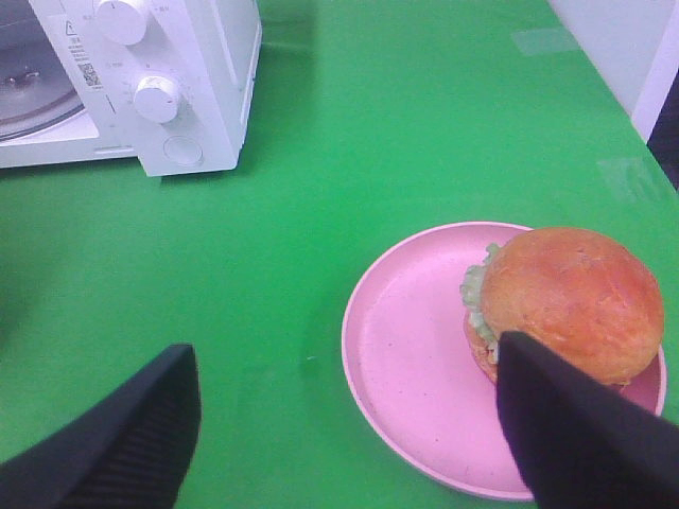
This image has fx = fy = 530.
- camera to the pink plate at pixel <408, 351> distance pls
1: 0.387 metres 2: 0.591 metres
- 1
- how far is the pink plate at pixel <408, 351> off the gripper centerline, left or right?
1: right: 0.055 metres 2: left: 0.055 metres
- 1
